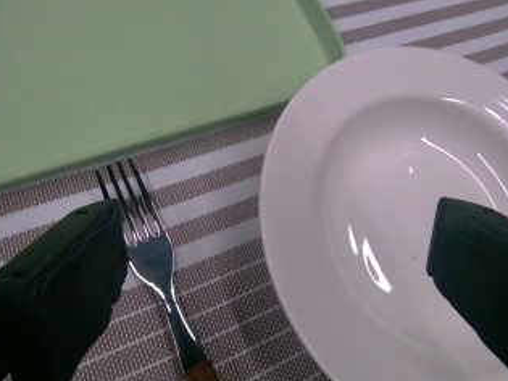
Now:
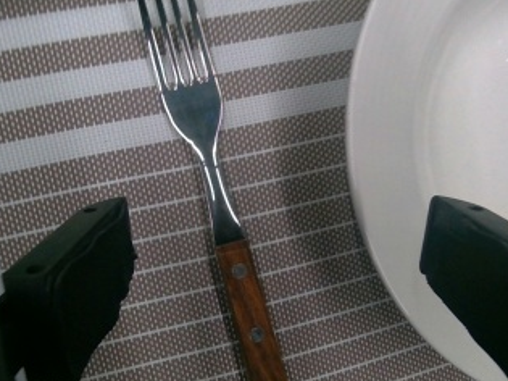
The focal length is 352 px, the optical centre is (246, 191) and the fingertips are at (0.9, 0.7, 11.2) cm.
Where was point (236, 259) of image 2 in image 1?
[203, 379]
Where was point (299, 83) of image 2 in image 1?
[230, 223]
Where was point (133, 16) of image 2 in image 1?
[97, 199]
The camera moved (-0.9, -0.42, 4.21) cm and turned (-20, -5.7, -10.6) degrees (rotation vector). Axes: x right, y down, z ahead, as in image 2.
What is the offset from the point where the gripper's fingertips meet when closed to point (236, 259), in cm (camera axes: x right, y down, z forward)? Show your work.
Same point in image 1: (203, 379)
Lens distortion: small
Without the rotation = (203, 379) rotated by (20, 5.7, 10.6) degrees = (222, 234)
Parallax in y = 234 - 259 = -25 px
Pixels from centre = 234 - 191 = 43 px
Depth = (focal length * move down - pixels from centre * move ahead) / parallax = (352 * (-0.42) - 43 * 4.21) / (-25) = (-147.84 - 181.03) / (-25) = -328.87 / (-25) = 13.2 cm
Right of the camera = (x - centre x) * depth / focal length = (236 - 246) * 13.2 / 352 = -0.4 cm
Down from the camera = (y - centre y) * depth / focal length = (259 - 191) * 13.2 / 352 = 2.5 cm
From the fingertips = (right, down, depth) - fingertips = (-0.4, 2.5, 13.2) - (0.9, 0.7, 11.2) = (-1.3, 1.8, 2.0) cm
Between the fingers? no
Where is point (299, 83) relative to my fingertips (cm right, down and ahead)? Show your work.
Same point in image 1: (230, 223)
Lens distortion: small
Without the rotation = (230, 223) rotated by (20, 5.7, 10.6) degrees = (271, 98)
Parallax in x = 271 - 299 = -28 px
Pixels from centre = 271 - 246 = 25 px
Depth = (focal length * move right - pixels from centre * move ahead) / parallax = (352 * (-0.9) - 25 * 4.21) / (-28) = (-316.8 - 105.25) / (-28) = -422.05 / (-28) = 15.1 cm
Right of the camera = (x - centre x) * depth / focal length = (299 - 246) * 15.1 / 352 = 2.3 cm
Down from the camera = (y - centre y) * depth / focal length = (83 - 191) * 15.1 / 352 = -4.6 cm
From the fingertips = (right, down, depth) - fingertips = (2.3, -4.6, 15.1) - (0.9, 0.7, 11.2) = (1.4, -5.3, 3.9) cm
Between the fingers? no
